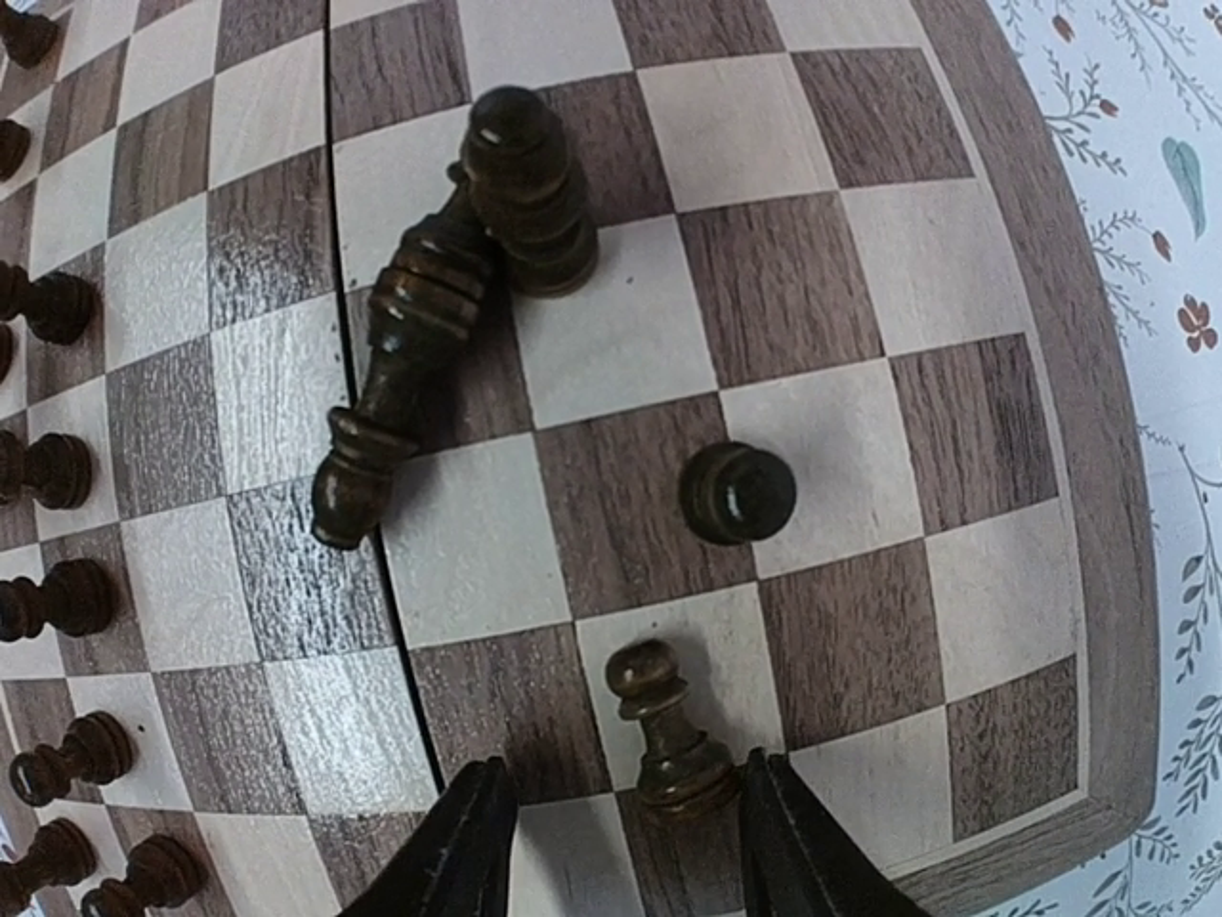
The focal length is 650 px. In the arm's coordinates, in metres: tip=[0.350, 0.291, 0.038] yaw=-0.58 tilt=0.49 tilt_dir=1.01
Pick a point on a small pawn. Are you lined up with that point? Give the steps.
Small pawn: pixel (690, 778)
Going straight down, the gripper lands at: (623, 773)
Offset right in the image ≈ 0.011 m
Offset up in the image ≈ 0.004 m
Image right, in the arm's axes = (cos(yaw), sin(yaw)) = (cos(-0.58), sin(-0.58)) = (0.836, -0.548)
Image up, in the arm's axes = (-sin(yaw), cos(yaw)) = (0.548, 0.836)
Move = offset right × image right + offset up × image up = 0.011 × (0.836, -0.548) + 0.004 × (0.548, 0.836) = (0.011, -0.003) m
Goal = tip + move = (0.350, 0.291) + (0.011, -0.003) = (0.361, 0.288) m
Distance to move = √(0.011² + (-0.003)²) = 0.011 m
Lined up (within 0.02 m)? 0.011 < 0.02, so yes
